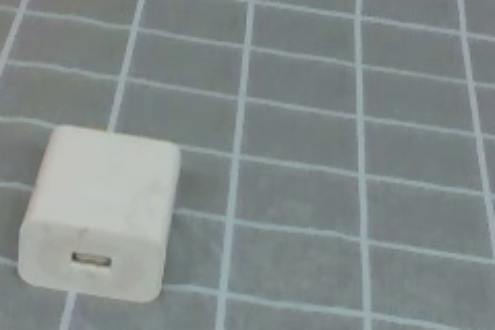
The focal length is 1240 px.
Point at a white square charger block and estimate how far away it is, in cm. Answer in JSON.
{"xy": [100, 214], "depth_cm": 39.0}
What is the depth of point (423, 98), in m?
0.509
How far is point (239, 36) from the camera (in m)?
0.526
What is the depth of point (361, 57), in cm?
52.6
